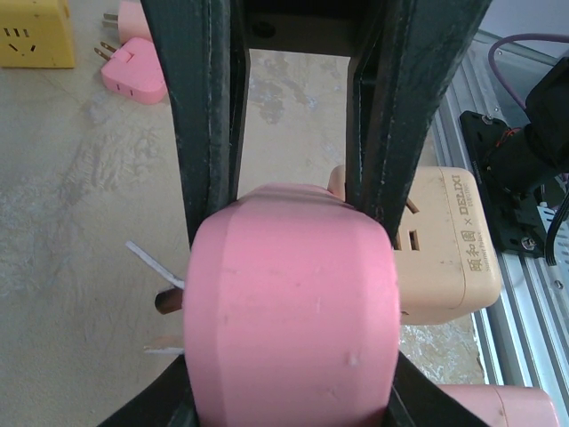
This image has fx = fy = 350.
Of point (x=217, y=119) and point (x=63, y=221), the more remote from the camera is point (x=63, y=221).
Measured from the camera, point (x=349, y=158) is ten centimetres away.
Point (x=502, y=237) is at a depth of thirty-six centimetres.
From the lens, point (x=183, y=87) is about six centimetres away.
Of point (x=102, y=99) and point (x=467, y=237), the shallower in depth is point (x=467, y=237).
